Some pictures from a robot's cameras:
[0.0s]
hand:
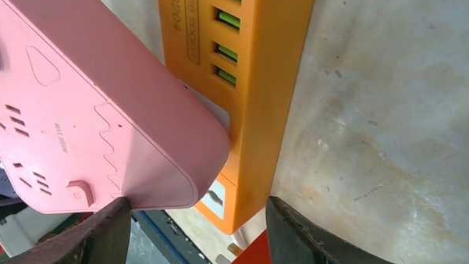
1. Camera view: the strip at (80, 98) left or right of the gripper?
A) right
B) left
B
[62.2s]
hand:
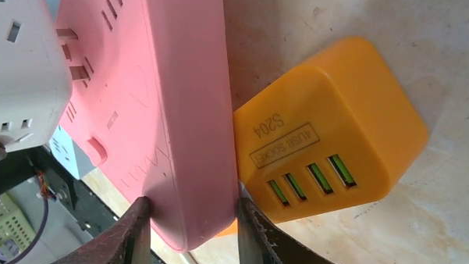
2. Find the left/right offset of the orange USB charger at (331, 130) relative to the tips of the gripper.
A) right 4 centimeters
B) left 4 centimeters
A
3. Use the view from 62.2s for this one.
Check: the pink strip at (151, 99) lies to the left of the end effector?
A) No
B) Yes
B
